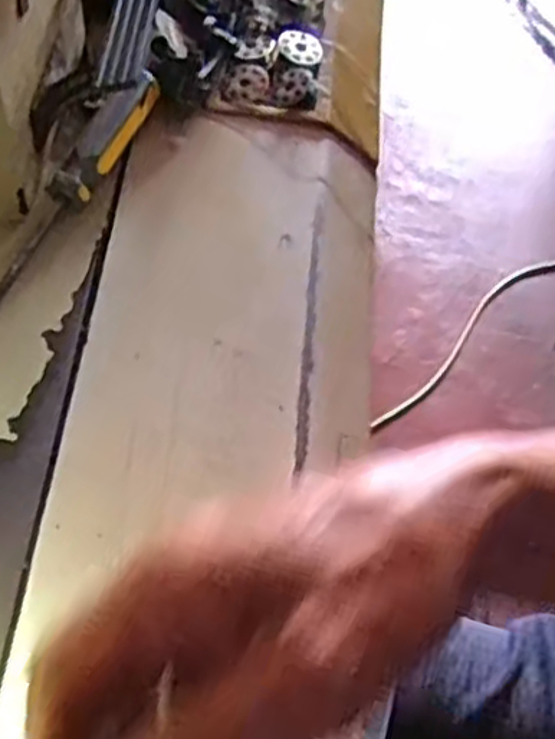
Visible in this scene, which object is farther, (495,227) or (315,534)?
(495,227)

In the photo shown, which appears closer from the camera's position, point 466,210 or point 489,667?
point 489,667

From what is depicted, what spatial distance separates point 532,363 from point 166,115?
107.3cm

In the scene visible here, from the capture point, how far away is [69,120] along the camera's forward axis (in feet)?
1.461

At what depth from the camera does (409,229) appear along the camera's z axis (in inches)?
58.39

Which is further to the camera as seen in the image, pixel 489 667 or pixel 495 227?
pixel 495 227

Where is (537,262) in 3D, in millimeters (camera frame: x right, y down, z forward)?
(423, -176, 1502)

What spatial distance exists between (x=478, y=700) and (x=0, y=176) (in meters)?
0.346

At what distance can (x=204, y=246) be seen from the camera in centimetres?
41.5

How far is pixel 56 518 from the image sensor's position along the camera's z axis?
1.099ft

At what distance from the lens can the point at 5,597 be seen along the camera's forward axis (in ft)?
1.049

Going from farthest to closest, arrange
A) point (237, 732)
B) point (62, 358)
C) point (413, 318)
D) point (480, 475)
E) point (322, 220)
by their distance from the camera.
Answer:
point (413, 318) > point (322, 220) > point (62, 358) > point (480, 475) > point (237, 732)

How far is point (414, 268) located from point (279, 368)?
107.7cm

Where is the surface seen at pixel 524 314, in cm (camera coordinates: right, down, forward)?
(38.7, -8.8, 145.1)

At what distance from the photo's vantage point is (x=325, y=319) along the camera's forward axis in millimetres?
406

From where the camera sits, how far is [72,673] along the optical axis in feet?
0.767

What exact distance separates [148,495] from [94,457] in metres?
0.026

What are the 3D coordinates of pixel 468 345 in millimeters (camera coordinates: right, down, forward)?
(285, -37, 1383)

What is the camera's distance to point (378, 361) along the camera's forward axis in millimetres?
1335

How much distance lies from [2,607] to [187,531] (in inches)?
4.59

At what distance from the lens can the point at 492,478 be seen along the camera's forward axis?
256mm

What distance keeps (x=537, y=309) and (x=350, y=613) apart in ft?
4.274

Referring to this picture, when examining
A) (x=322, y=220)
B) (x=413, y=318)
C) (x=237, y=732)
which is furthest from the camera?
(x=413, y=318)
